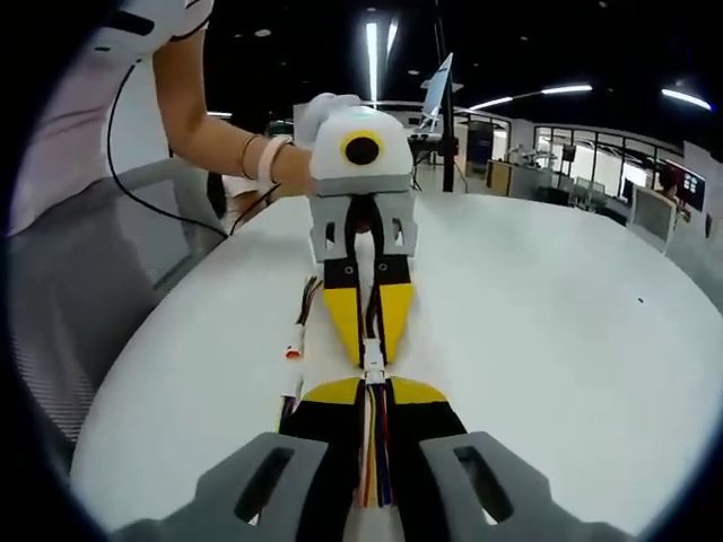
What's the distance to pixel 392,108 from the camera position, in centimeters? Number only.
486.2
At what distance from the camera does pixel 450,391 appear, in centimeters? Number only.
11.9
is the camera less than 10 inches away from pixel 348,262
yes
